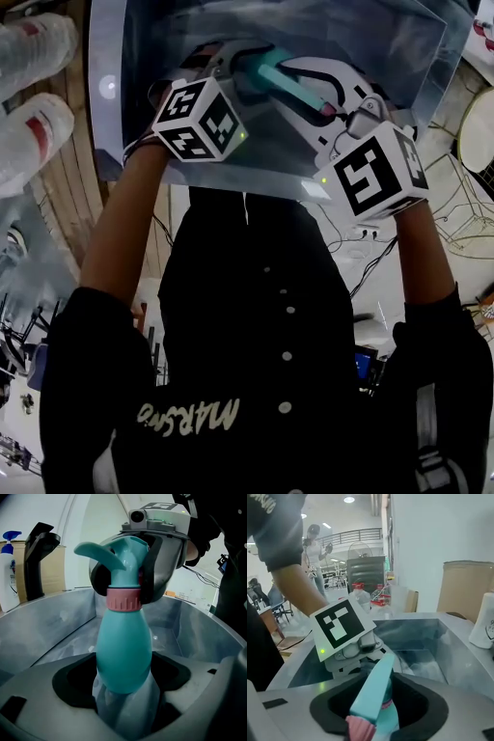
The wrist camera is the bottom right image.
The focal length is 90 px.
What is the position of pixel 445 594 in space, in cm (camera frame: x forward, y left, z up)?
(41.0, -39.2, 13.1)

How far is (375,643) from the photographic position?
0.458 feet

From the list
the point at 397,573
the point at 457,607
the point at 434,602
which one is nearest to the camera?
the point at 457,607

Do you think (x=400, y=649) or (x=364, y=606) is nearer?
(x=400, y=649)

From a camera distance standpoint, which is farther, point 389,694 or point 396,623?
point 396,623

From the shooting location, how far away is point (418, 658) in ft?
0.964

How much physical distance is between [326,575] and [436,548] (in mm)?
4760

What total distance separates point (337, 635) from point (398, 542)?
199.7 cm

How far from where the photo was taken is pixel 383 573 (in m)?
1.195

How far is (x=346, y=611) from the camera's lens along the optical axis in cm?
13.6

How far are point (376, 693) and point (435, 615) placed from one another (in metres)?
0.330

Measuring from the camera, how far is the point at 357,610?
0.141 m

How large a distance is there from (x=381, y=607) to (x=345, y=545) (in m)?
4.950

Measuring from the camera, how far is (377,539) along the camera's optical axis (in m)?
4.575

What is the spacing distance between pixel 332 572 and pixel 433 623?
4.800 metres

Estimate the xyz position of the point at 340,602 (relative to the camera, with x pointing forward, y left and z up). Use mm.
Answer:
(137, 44, 22)

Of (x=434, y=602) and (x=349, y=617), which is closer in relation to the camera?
(x=349, y=617)

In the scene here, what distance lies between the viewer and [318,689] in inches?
2.39

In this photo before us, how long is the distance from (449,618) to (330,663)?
0.364 metres

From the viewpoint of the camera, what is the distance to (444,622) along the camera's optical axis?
244 millimetres

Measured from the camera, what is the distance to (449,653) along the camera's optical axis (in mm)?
202

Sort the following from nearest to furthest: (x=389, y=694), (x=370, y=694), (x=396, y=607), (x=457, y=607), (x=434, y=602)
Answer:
(x=370, y=694) → (x=389, y=694) → (x=457, y=607) → (x=434, y=602) → (x=396, y=607)

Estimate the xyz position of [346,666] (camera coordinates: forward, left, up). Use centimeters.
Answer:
(14.8, 4.3, -8.2)
